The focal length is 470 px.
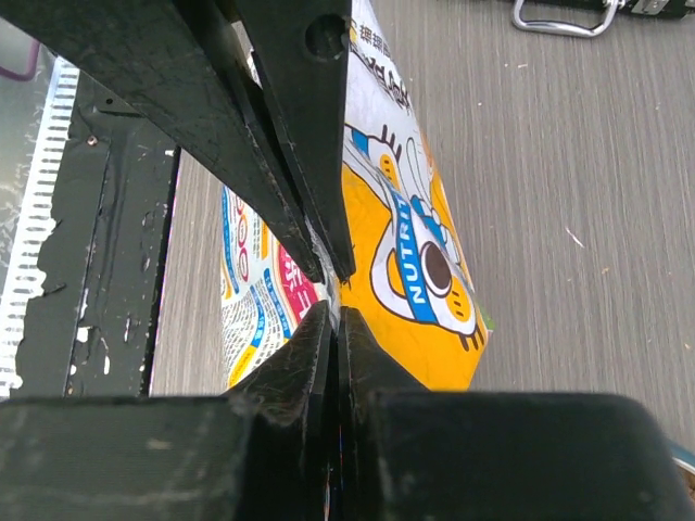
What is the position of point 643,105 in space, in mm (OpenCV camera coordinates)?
(305, -160, 483)

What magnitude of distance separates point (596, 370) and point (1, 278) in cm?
52.4

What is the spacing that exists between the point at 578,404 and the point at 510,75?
0.512 meters

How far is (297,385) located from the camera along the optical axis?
8.3 cm

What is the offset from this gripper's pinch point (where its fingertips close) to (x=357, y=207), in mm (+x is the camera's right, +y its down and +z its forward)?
(8, -38, 32)

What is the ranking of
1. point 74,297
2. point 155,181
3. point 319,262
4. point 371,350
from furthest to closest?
1. point 155,181
2. point 74,297
3. point 319,262
4. point 371,350

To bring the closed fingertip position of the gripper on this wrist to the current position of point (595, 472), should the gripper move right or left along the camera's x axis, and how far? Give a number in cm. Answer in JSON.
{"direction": "right", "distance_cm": 2.1}

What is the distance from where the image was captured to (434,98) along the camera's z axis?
0.469 metres

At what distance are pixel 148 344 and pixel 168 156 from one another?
172mm

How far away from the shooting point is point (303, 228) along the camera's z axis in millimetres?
124

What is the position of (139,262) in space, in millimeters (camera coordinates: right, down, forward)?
(-183, 1, 409)

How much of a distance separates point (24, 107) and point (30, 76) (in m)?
0.034

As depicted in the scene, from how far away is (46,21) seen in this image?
65 millimetres

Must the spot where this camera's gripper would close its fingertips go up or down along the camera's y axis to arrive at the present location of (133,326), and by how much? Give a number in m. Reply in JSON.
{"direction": "down", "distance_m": 0.039}

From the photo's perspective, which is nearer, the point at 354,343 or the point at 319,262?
the point at 354,343

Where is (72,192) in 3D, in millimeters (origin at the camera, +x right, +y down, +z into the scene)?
(-247, -61, 417)

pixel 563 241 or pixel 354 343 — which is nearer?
pixel 354 343

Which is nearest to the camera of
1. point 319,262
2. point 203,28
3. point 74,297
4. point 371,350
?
point 203,28

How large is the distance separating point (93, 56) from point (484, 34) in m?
0.500

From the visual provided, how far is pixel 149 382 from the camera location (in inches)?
15.29

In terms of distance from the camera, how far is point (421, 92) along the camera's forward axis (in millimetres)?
469

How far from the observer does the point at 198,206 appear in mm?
426

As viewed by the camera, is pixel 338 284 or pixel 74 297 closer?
pixel 338 284

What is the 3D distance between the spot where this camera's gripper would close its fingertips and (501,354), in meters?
0.305

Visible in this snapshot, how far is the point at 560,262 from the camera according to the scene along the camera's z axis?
1.431 feet

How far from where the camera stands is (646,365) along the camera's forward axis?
41.8cm

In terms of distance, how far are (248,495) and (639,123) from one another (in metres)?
0.559
